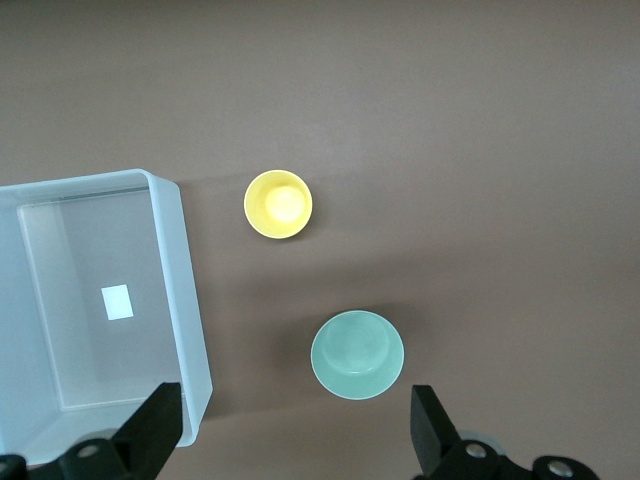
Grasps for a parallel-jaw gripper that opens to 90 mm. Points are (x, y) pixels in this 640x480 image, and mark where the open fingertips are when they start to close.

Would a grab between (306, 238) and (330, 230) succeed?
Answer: No

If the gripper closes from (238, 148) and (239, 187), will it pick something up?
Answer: No

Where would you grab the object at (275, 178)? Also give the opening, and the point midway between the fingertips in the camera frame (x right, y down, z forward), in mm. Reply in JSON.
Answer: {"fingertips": [[272, 163], [277, 192]], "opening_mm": 37, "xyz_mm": [-62, -85, 498]}

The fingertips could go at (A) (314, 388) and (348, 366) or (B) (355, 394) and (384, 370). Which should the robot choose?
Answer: A

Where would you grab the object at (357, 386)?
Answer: [[371, 359], [388, 395]]

